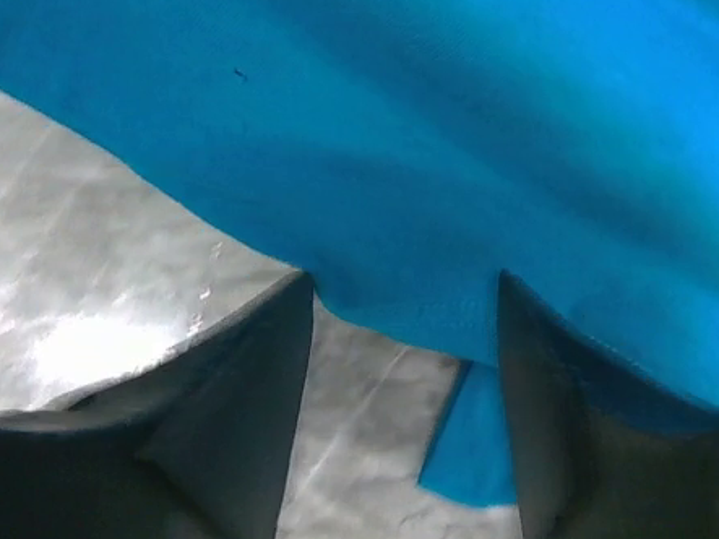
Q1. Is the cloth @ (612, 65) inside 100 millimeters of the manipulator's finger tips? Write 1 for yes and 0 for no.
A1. 1

